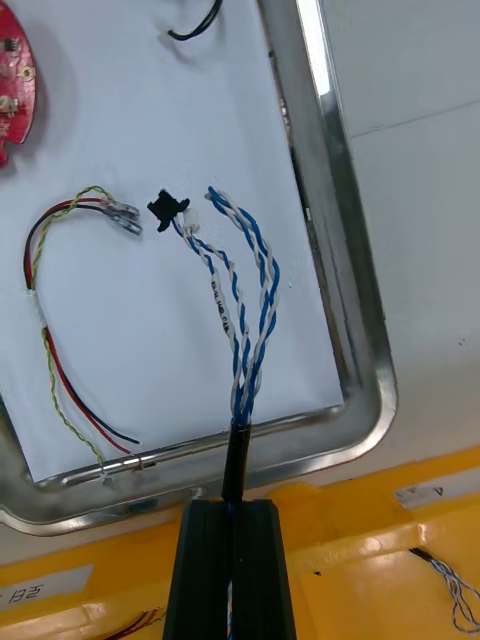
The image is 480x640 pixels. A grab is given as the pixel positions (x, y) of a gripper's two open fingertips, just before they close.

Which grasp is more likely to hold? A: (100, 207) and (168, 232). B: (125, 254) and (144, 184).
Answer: B

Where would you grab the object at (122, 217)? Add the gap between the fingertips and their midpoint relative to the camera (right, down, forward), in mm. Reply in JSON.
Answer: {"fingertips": [[109, 242], [130, 185]], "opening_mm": 34, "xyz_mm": [-63, -60, 224]}

